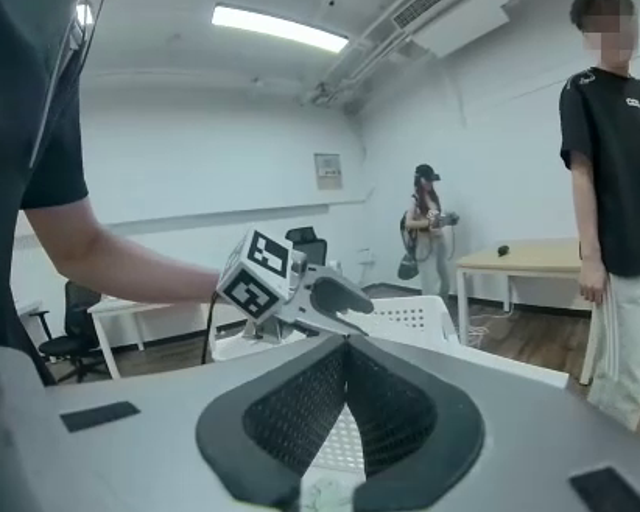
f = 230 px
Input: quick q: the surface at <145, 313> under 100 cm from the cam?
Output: no
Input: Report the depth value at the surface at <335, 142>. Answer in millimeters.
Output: approximately 3329 mm
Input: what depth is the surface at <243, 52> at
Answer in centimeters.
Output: approximately 209.0 cm
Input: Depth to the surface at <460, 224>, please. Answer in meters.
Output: approximately 2.401 m
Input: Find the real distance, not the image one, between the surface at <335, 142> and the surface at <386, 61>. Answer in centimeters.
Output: approximately 141.4 cm
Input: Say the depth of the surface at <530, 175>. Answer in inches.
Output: approximately 63.7 in
